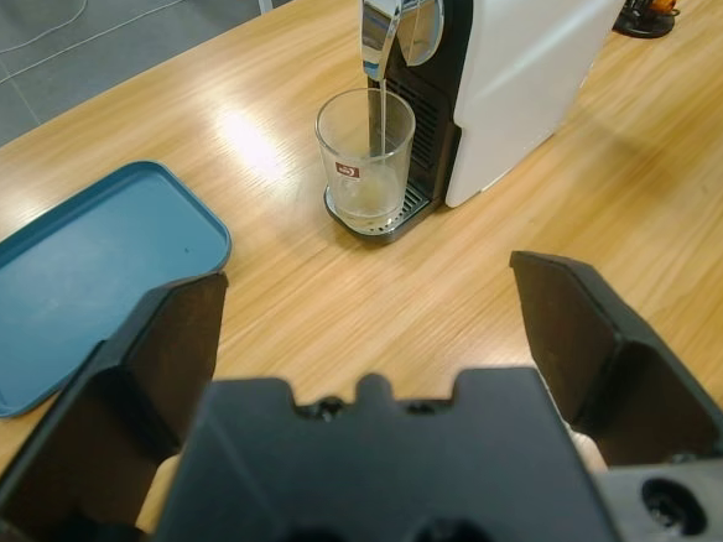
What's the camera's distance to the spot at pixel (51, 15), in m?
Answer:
2.063 meters.
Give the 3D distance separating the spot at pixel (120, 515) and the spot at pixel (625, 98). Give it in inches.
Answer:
22.9 inches.
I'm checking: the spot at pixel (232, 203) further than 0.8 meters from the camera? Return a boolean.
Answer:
False
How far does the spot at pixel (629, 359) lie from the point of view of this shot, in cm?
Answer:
7.1 centimeters.
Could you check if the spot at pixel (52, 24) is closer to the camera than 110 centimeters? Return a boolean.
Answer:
False
